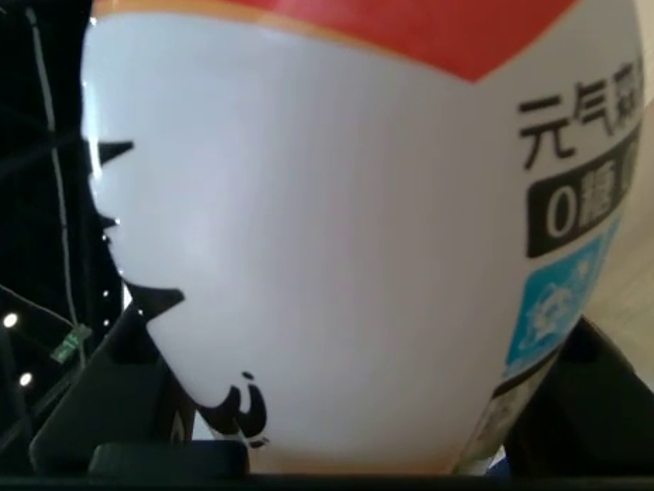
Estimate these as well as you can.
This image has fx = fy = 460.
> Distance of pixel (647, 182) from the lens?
31.6 centimetres
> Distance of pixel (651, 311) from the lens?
25.5 centimetres
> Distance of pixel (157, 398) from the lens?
7.3 centimetres
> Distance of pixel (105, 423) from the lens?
6.8 centimetres
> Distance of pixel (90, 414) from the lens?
7.0 centimetres
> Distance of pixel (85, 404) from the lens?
7.2 centimetres
